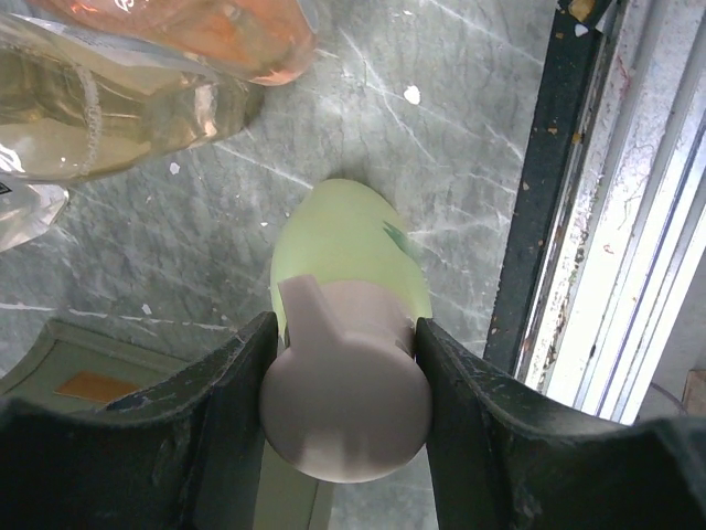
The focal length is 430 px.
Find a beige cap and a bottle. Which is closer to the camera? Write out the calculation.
Beige cap: at (346, 394), depth ≈ 11.2 cm
Bottle: at (94, 104), depth ≈ 13.5 cm
Comparison: 11.2 < 13.5
Closer: beige cap
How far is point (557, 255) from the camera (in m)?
0.290
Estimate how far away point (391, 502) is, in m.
0.382
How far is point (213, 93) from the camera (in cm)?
21.5
